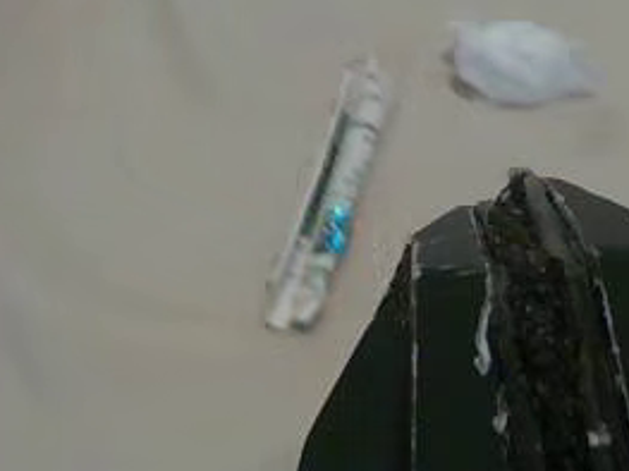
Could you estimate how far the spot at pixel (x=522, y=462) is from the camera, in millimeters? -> 65
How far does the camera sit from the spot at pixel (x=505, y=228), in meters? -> 0.087
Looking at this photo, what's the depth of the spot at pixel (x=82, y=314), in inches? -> 11.8
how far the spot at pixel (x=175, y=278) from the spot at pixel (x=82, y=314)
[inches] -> 1.1
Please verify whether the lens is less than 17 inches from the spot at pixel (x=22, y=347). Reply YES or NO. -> YES
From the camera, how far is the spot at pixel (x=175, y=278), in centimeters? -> 29.9
